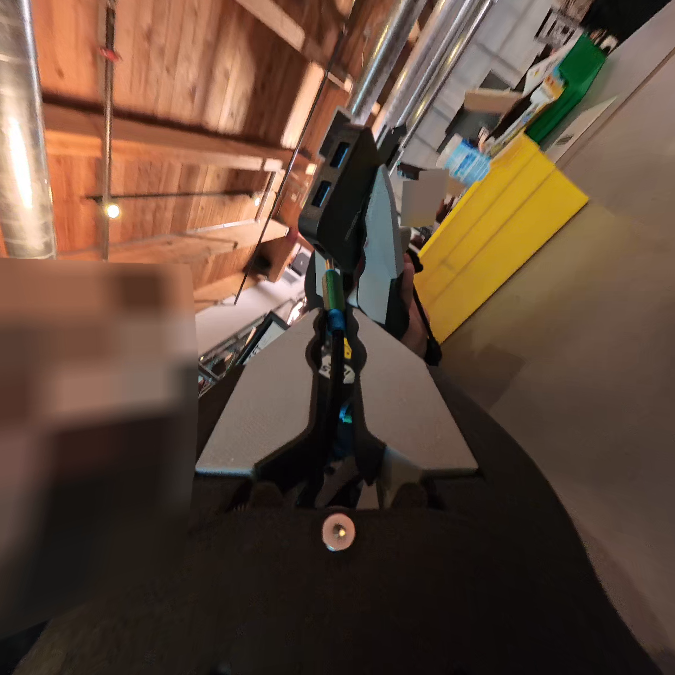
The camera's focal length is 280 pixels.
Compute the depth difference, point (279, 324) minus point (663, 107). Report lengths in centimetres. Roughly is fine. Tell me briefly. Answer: The front-to-back separation from point (663, 107) back to point (279, 324) is 55cm.
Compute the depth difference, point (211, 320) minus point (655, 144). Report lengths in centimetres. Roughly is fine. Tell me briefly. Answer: The front-to-back separation from point (655, 144) back to point (211, 320) is 456cm.
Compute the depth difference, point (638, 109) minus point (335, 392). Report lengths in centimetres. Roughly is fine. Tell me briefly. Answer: The front-to-back separation from point (335, 392) back to point (638, 109) is 22cm.
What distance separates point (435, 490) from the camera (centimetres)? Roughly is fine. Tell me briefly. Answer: The z-distance from the camera to point (435, 490) is 6cm.
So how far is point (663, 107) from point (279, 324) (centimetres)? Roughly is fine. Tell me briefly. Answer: Measured point to point, point (663, 107) and point (279, 324) are 78cm apart.
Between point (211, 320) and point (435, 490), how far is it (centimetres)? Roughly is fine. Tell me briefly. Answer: Measured point to point, point (435, 490) and point (211, 320) are 524cm apart.
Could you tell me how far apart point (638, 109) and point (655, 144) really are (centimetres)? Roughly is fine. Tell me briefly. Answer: The real-world distance between point (638, 109) and point (655, 144) is approximately 16cm.
